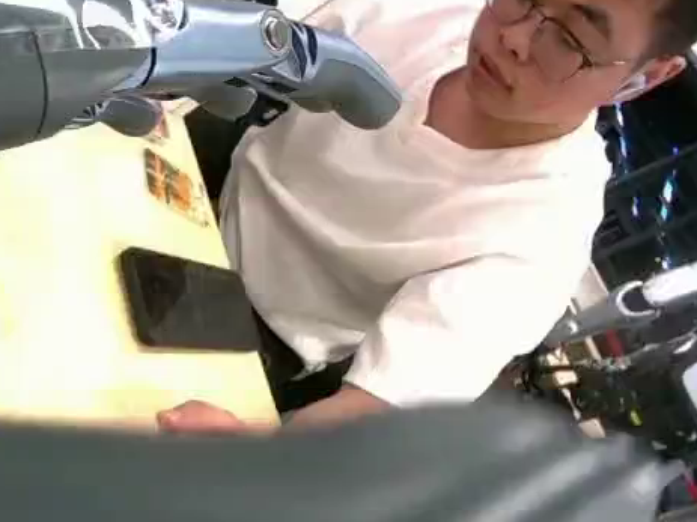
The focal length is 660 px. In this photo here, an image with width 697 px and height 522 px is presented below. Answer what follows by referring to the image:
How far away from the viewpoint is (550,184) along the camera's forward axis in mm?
703

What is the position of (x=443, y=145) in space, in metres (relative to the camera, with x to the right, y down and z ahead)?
(0.096, -0.122, 0.713)

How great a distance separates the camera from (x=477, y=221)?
70.9 cm

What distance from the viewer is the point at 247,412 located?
53.9 centimetres

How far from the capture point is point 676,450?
6.207 ft

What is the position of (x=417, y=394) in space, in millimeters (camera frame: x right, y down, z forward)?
(63, 129, 656)

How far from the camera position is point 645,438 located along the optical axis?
1930 millimetres

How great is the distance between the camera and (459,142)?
0.717 metres

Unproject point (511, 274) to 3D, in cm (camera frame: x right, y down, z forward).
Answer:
(15.8, 1.3, 69.5)

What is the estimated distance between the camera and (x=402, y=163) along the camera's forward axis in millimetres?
735

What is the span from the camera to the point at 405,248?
73.1cm

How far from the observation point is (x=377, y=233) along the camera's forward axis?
0.756m
